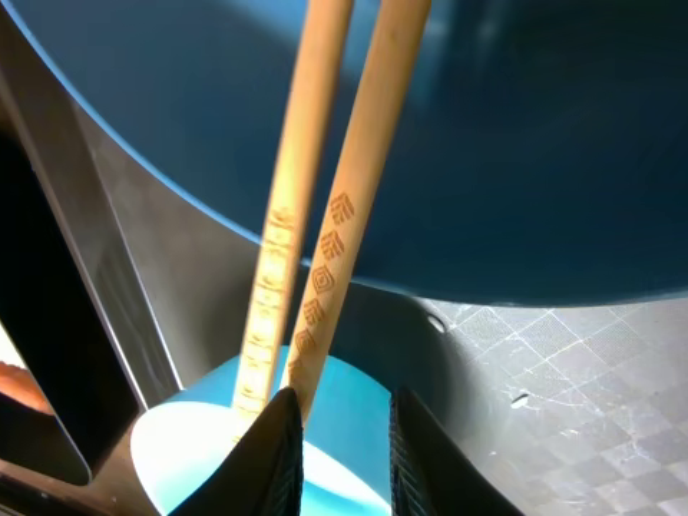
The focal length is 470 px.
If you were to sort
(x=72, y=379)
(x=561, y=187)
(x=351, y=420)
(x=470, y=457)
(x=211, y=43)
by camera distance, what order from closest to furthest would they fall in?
(x=561, y=187)
(x=211, y=43)
(x=351, y=420)
(x=470, y=457)
(x=72, y=379)

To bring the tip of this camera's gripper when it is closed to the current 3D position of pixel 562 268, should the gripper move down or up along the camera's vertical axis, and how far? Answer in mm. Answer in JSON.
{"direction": "up", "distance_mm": 33}

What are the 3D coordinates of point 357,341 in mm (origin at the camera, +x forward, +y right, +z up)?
(167, 5, -30)

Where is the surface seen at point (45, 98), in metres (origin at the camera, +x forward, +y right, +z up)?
(0.162, -0.107, 0.057)

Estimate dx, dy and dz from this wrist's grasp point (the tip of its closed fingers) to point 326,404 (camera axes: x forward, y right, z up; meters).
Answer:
(0.050, -0.004, -0.011)

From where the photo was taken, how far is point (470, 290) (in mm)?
84

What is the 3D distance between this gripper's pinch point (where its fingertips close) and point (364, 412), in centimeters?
5.8

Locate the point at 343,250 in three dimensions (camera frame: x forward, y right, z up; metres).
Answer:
(0.084, 0.000, 0.001)

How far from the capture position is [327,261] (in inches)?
3.37

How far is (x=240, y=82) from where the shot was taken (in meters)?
0.113

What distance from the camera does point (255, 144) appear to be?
108mm

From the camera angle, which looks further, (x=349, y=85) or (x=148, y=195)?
(x=148, y=195)

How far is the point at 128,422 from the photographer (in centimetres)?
24.1

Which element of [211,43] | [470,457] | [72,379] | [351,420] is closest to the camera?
[211,43]

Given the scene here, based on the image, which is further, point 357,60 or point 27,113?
point 27,113

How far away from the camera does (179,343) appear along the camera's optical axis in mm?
211

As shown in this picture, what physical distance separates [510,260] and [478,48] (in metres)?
0.053

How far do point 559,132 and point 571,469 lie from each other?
0.118 meters

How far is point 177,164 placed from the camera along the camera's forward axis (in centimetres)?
10.0

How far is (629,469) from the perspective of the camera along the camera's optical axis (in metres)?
0.149

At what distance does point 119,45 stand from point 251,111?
32 mm

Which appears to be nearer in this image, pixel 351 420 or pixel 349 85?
pixel 349 85

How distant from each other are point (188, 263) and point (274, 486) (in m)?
0.134

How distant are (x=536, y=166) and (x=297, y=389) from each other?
6.7 cm

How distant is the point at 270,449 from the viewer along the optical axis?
6.8 centimetres

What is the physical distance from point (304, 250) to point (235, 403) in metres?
0.038

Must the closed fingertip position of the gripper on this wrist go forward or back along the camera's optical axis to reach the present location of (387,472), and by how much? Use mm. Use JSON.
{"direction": "forward", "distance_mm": 40}
